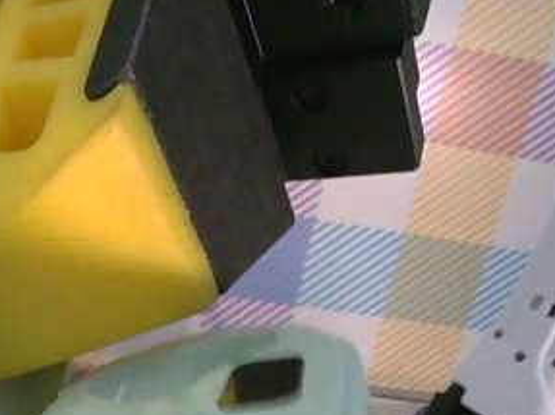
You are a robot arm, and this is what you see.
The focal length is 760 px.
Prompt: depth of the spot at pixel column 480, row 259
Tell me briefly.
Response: The distance between the lens and the spot at pixel column 480, row 259 is 0.764 meters.

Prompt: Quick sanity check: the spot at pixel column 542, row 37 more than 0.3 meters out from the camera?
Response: Yep

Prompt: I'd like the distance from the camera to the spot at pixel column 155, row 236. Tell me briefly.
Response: Looking through the camera, the spot at pixel column 155, row 236 is about 0.090 meters away.

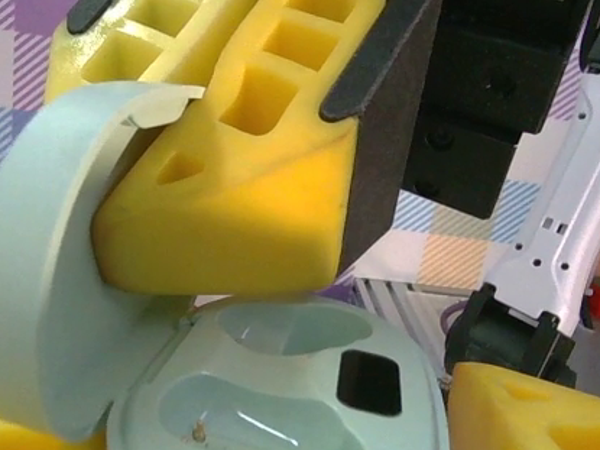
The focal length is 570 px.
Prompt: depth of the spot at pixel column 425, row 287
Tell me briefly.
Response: The distance between the lens and the spot at pixel column 425, row 287 is 0.773 meters.

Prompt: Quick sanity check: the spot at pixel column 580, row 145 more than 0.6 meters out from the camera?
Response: Nope

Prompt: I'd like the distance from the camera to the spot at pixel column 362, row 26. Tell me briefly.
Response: Looking through the camera, the spot at pixel column 362, row 26 is about 0.083 meters away.

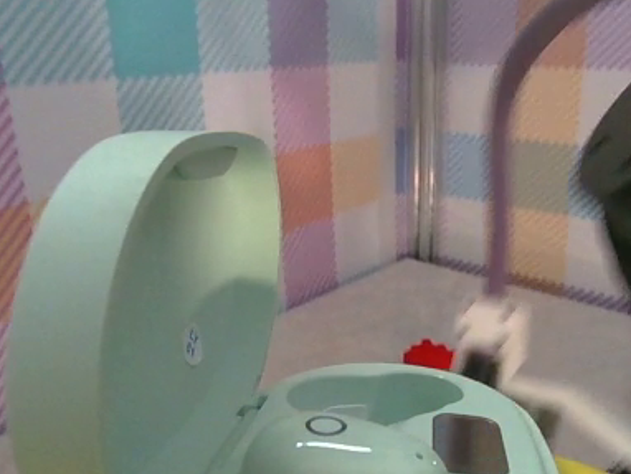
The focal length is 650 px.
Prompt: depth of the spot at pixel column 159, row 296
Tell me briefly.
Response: The distance between the lens and the spot at pixel column 159, row 296 is 0.077 meters.

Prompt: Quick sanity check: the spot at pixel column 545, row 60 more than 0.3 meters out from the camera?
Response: Yep

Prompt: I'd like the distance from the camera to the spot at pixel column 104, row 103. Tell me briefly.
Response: Looking through the camera, the spot at pixel column 104, row 103 is about 0.557 meters away.

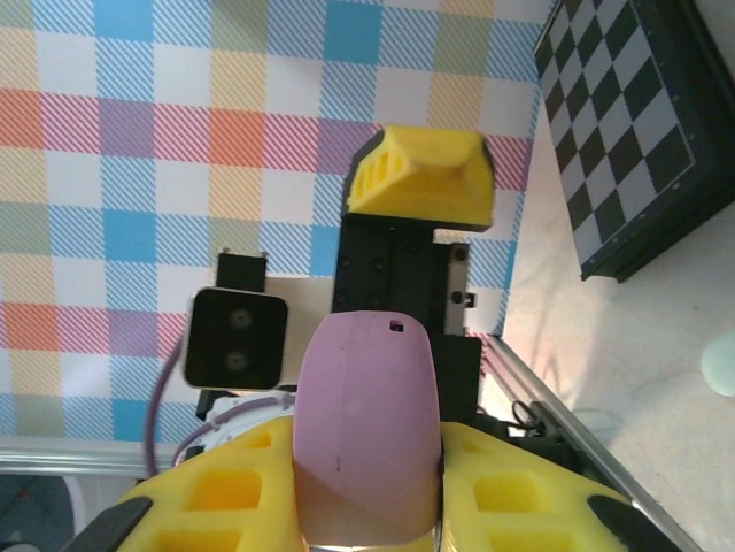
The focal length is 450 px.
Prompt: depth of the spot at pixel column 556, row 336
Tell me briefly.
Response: The distance between the lens and the spot at pixel column 556, row 336 is 0.587 meters.

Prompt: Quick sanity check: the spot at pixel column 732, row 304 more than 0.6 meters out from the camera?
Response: Nope

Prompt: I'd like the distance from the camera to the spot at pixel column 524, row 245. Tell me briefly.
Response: Looking through the camera, the spot at pixel column 524, row 245 is about 0.710 meters away.

